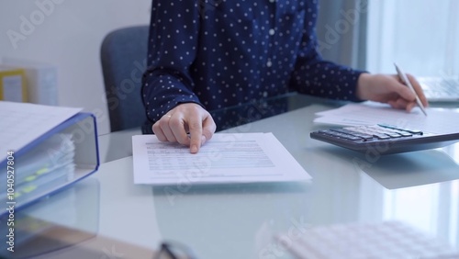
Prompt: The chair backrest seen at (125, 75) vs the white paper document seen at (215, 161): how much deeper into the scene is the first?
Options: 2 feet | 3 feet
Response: 2 feet

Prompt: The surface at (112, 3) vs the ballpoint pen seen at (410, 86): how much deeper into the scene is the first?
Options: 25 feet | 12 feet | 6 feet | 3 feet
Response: 3 feet

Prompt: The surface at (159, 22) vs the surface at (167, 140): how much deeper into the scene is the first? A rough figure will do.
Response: 1 foot

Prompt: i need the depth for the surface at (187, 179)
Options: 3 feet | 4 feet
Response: 4 feet

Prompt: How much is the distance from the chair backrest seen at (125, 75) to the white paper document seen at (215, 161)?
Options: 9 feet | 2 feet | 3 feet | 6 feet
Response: 2 feet

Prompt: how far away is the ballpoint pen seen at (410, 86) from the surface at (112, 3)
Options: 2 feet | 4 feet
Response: 4 feet

